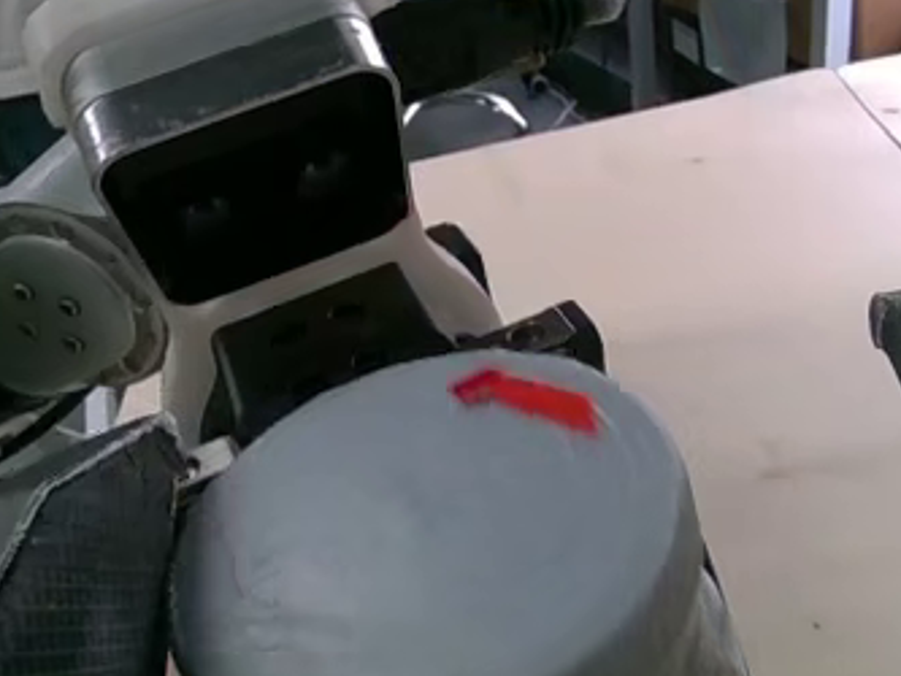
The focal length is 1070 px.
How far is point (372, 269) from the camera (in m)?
0.173
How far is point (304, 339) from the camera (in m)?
0.172
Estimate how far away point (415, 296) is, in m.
0.175
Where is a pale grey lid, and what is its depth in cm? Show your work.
Position in the image: (431, 585)
Edges: (175, 640), (696, 524)
Size in the image = √((696 − 175)² + (640 − 524)²) = 534 px
Physical size ≈ 4.5 cm
Depth = focal length × physical size / size in the image = 1070 × 4.5 / 534 = 9.0 cm
